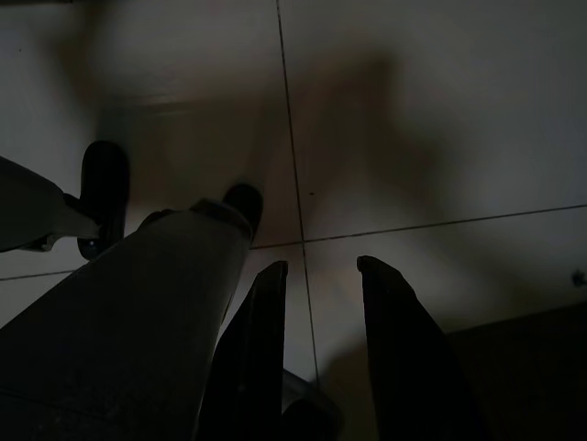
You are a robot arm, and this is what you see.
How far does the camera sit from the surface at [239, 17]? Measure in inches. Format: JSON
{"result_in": 24}
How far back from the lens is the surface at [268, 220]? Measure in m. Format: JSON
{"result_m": 0.64}
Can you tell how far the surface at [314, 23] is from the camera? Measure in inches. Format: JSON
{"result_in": 24}
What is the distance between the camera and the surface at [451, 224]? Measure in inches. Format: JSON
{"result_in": 27}
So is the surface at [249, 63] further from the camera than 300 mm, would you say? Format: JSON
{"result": true}
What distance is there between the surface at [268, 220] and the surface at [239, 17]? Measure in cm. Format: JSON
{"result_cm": 34}
